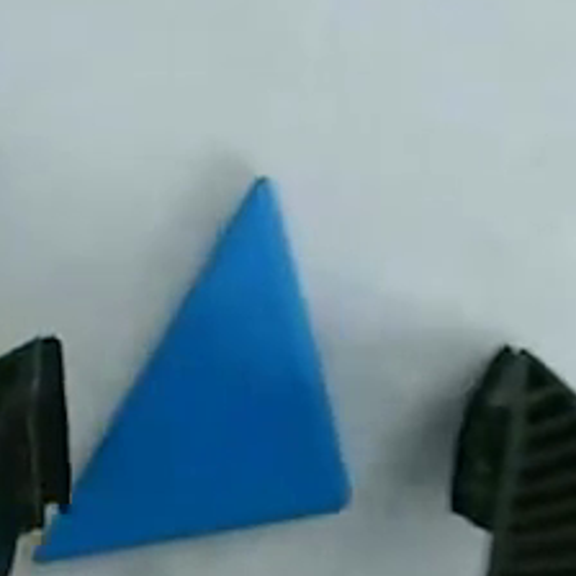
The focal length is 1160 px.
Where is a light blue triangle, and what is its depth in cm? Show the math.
Pixel: (209, 423)
Opposite edges: (144, 365), (348, 484)
Size in pixels = sqrt((348 - 144)**2 + (484 - 365)**2) = 236 px
Physical size ~ 2.7 cm
Distance from the camera = focal length * physical size / size in pixels = 1160 * 2.7 / 236 = 13.3 cm
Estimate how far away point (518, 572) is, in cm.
9.3
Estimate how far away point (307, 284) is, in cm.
13.7
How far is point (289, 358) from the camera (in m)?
0.133
